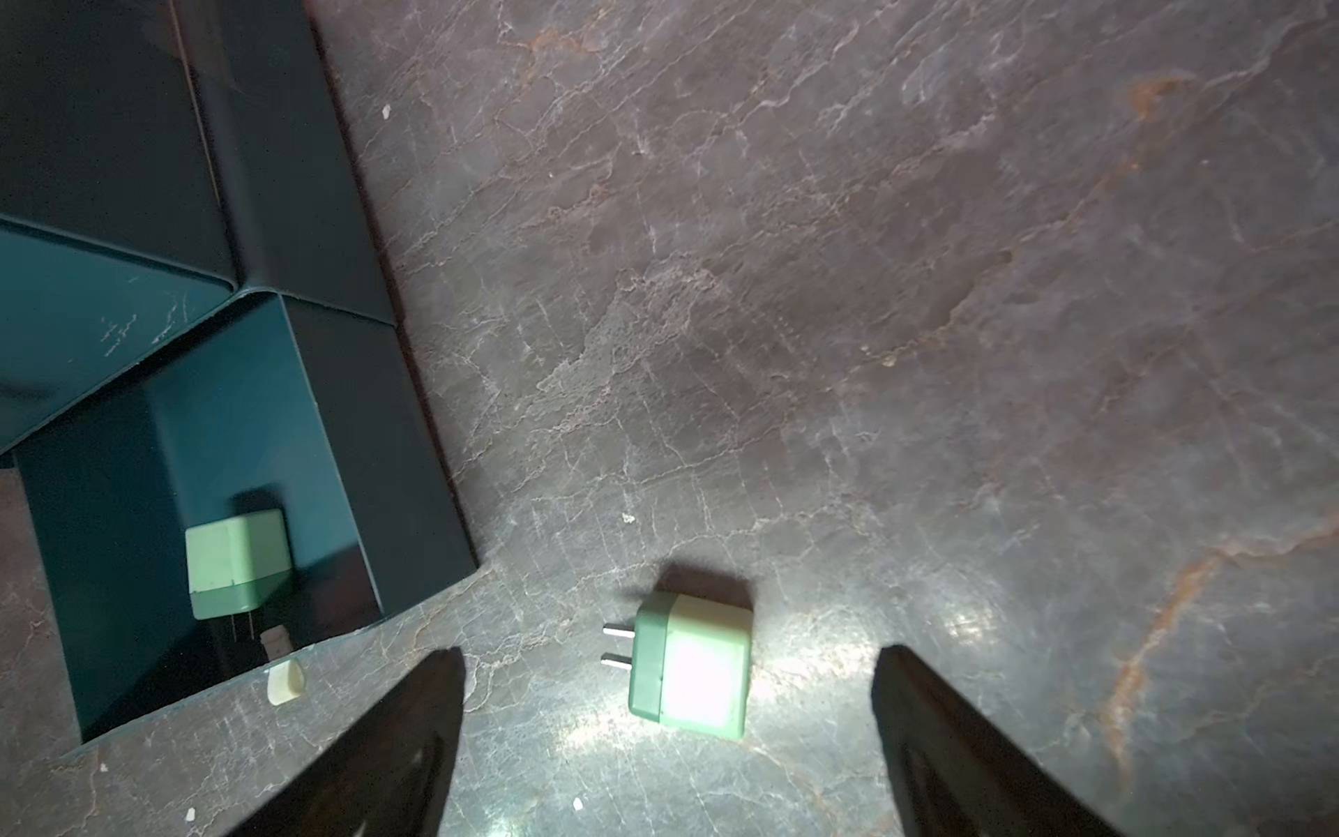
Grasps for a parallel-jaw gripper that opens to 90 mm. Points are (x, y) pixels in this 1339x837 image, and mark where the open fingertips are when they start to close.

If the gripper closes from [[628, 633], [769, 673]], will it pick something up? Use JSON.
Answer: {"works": true}

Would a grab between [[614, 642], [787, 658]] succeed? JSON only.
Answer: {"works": true}

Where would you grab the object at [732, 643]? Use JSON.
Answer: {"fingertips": [[621, 633], [780, 668]]}

